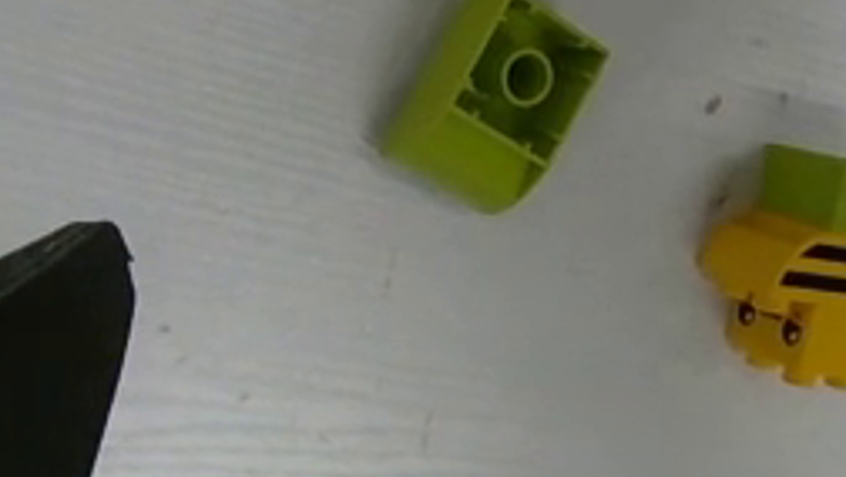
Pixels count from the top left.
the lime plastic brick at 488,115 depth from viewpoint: 0.30 m
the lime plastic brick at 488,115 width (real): 0.04 m
